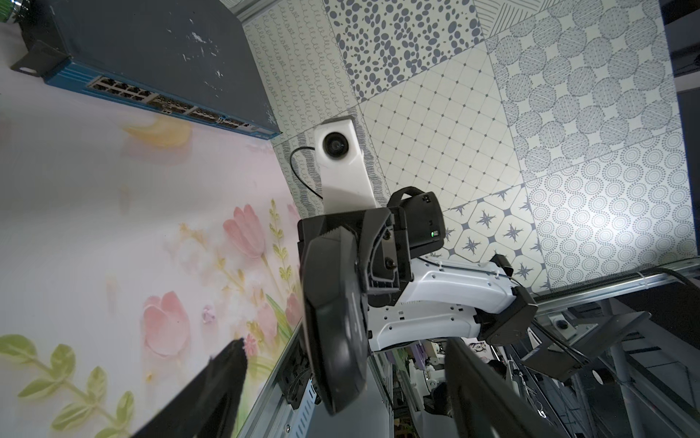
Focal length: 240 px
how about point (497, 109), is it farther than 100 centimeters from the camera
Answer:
No
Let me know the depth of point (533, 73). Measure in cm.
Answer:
61.3 centimeters
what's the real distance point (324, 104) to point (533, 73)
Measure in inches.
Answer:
21.6 inches
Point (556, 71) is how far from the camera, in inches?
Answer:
23.8 inches
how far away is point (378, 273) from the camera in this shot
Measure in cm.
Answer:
17.1 centimeters
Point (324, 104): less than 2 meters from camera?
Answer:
Yes
